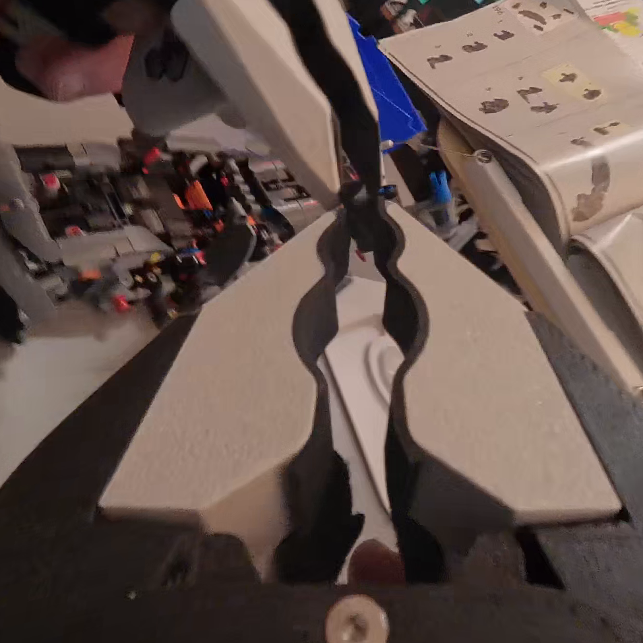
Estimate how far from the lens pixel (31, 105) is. 34.2 centimetres
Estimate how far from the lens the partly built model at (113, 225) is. 28.3 centimetres
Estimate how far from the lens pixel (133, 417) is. 7.9 centimetres
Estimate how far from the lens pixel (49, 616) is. 6.0 centimetres
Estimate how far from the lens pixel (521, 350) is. 8.6 centimetres
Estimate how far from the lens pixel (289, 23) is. 16.6 centimetres
